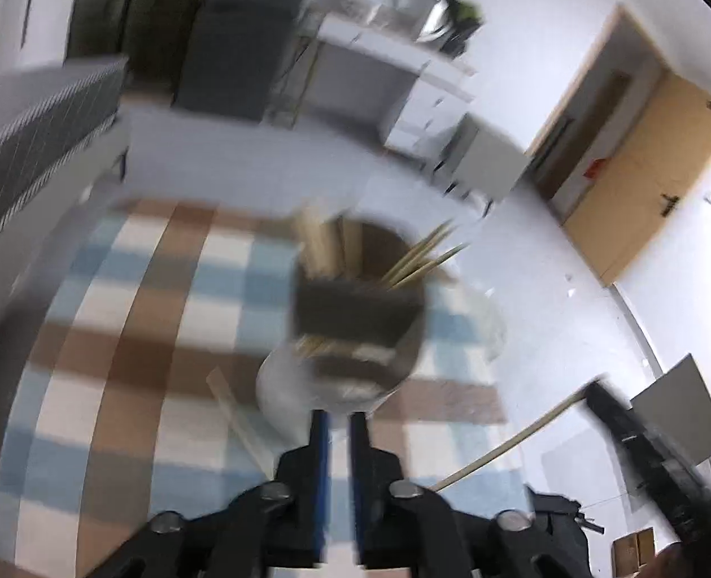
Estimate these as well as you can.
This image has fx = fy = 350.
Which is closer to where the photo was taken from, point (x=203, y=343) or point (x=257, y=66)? point (x=203, y=343)
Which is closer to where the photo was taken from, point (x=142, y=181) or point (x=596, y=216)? point (x=142, y=181)
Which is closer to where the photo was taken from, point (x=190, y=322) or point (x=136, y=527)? point (x=136, y=527)
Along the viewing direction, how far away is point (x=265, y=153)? 150.2 centimeters
